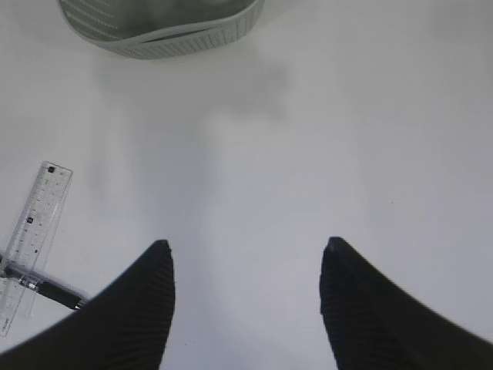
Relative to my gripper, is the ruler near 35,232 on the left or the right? left
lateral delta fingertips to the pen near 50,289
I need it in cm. left 17.4 cm
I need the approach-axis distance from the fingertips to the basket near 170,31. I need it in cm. about 16.2 cm
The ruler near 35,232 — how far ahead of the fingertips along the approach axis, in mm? about 205 mm
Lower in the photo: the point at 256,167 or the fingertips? the fingertips
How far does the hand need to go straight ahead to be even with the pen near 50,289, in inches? about 7.0 in
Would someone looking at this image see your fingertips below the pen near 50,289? no
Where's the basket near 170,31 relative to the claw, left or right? left
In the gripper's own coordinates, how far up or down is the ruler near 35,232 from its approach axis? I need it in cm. down 12.6 cm
